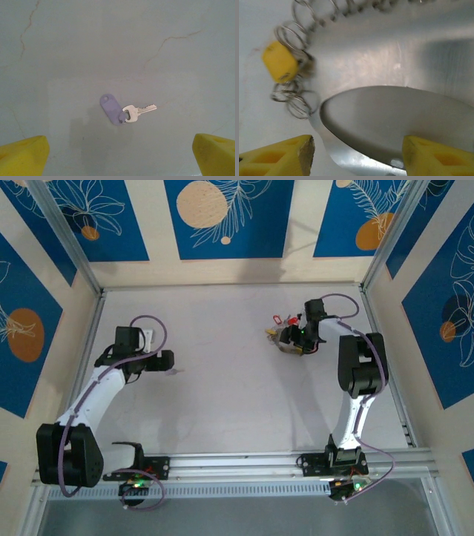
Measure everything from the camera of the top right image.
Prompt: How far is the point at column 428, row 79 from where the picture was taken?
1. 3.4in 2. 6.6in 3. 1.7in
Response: 1.

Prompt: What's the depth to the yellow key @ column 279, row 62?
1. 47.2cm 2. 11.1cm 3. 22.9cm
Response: 2.

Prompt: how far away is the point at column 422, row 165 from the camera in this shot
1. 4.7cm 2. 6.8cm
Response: 2.

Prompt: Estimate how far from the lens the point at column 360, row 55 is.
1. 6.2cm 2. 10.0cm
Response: 2.

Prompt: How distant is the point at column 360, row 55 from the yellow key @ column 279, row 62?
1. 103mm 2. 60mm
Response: 2.

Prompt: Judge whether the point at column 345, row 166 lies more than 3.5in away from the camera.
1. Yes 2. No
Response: 1.

